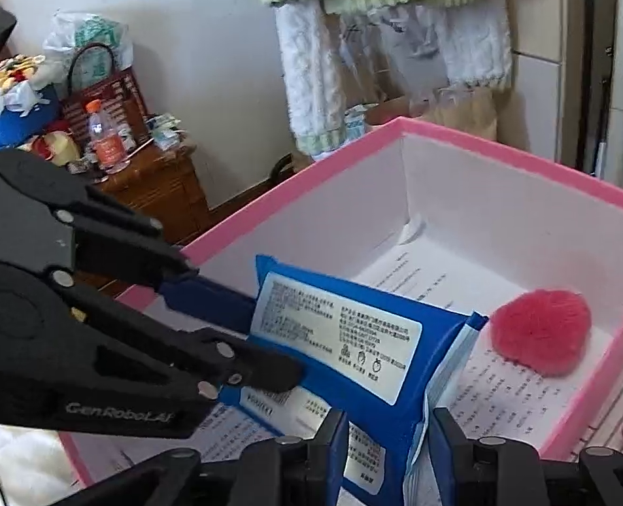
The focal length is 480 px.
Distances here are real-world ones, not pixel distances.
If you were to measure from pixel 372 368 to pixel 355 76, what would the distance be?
143.4 centimetres

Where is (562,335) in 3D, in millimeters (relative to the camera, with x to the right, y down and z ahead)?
(148, 47, 258)

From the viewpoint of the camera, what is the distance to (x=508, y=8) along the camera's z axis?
1.039 metres

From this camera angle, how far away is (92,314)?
13.8cm

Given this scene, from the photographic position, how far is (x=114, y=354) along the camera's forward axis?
0.417 ft

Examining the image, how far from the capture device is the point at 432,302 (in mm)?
341

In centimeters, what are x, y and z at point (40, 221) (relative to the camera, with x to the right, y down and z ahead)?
(-9.6, -1.3, 15.4)

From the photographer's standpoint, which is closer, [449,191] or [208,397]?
[208,397]

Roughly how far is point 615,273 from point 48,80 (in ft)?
3.869

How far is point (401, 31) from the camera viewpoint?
1306 mm

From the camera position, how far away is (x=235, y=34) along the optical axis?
1401mm

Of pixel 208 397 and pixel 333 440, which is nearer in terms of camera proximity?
pixel 333 440

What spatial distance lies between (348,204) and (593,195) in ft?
0.540

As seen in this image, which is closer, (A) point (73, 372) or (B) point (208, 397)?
(A) point (73, 372)

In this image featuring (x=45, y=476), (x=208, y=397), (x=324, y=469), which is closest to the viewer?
(x=324, y=469)

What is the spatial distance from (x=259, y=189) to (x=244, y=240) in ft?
4.559

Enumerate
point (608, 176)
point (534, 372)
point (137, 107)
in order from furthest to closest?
point (137, 107) > point (608, 176) > point (534, 372)

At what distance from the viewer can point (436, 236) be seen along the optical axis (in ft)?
1.243

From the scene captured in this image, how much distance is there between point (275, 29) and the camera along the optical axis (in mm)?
1459

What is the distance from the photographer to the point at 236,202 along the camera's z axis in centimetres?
161.5

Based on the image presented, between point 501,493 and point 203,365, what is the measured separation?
10.8 centimetres

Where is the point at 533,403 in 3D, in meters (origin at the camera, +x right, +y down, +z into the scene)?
(0.132, 0.089, 0.260)

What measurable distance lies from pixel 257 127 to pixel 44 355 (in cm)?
155.1
